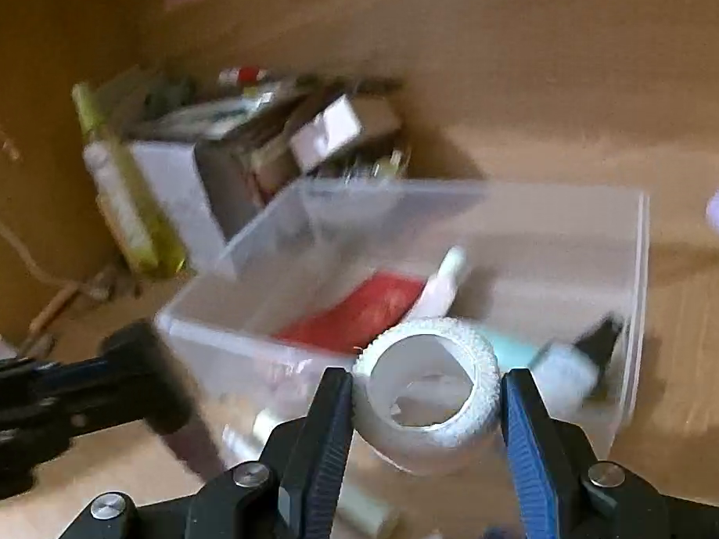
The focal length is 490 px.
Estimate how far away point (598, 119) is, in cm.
36.2
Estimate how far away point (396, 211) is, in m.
0.343
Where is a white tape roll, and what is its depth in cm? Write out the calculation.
Position in the image: (425, 347)
Edge pixels: (425, 319), (428, 474)
Span in the image = sqrt((428 - 425)**2 + (474 - 319)**2) = 155 px
Real span ~ 4.0 cm
Depth = focal length * real span / span in the image = 490 * 4.0 / 155 = 12.6 cm
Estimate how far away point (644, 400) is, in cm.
23.8
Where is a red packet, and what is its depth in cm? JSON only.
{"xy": [382, 301], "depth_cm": 33.7}
